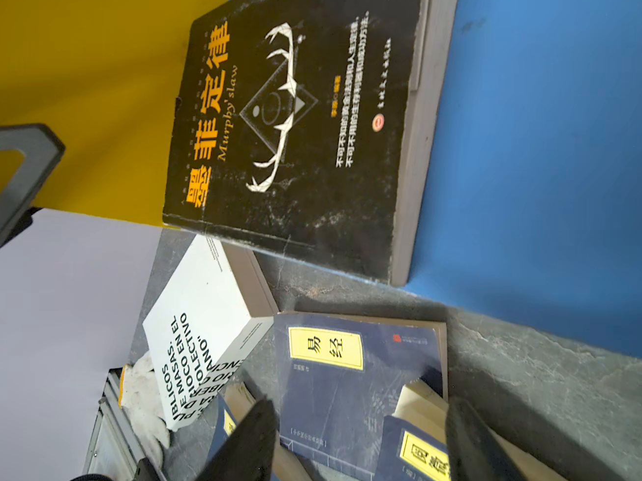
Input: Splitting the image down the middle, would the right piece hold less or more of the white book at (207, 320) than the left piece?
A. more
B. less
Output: B
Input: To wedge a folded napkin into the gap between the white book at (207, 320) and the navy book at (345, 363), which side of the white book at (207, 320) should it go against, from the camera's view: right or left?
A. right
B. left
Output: A
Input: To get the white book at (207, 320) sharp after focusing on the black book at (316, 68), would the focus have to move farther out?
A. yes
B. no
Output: A
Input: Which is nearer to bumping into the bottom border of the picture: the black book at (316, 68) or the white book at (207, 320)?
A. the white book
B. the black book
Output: A
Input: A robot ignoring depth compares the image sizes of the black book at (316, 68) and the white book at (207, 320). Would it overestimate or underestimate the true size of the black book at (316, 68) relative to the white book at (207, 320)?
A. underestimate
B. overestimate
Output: B
